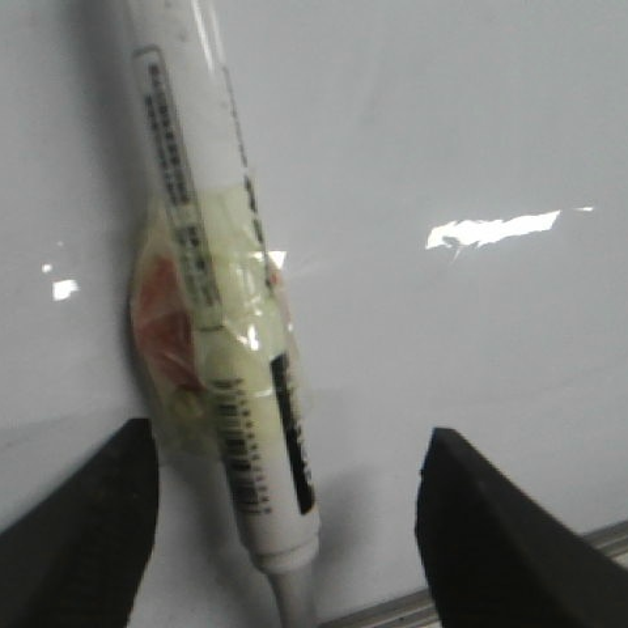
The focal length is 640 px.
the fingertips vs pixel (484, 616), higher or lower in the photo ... higher
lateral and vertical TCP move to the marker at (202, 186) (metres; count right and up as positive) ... [-0.013, +0.052]
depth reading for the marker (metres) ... 0.098
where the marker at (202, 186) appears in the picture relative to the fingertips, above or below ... above
